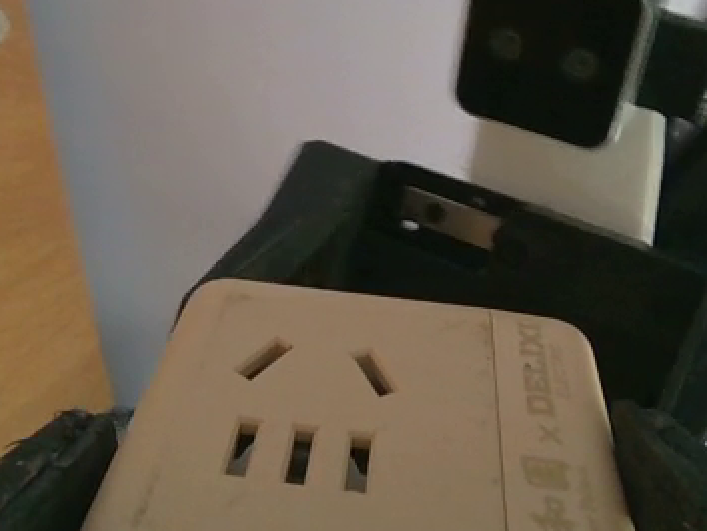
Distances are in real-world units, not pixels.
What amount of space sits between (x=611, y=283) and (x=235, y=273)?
0.291ft

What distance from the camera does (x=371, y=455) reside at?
0.086 metres

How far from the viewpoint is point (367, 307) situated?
0.107 metres

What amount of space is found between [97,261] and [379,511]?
2.460ft

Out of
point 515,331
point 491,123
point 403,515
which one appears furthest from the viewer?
point 491,123

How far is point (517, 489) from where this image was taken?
83mm

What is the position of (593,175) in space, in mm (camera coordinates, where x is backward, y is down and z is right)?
(-199, -23, 61)

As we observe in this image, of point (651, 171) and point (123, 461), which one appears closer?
point (123, 461)

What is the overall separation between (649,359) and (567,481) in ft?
0.346

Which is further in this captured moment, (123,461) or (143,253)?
(143,253)

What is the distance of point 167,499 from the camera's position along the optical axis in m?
0.080

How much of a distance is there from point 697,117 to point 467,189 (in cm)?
6.1

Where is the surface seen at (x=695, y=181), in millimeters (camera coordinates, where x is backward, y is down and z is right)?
(-247, -27, 109)

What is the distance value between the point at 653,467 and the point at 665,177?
0.195 m

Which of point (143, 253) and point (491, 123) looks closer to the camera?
point (491, 123)

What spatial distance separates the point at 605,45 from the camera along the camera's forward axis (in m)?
0.172

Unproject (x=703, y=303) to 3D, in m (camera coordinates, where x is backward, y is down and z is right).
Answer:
(-0.162, 0.008, 0.072)

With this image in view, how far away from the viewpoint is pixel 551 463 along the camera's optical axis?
0.282ft

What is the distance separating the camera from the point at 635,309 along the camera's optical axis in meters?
0.182

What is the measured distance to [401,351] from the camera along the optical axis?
0.100 metres

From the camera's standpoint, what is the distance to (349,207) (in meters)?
0.188

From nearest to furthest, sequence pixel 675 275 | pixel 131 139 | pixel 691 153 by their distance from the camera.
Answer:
pixel 675 275 < pixel 691 153 < pixel 131 139

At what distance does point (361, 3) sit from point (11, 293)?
0.404 m
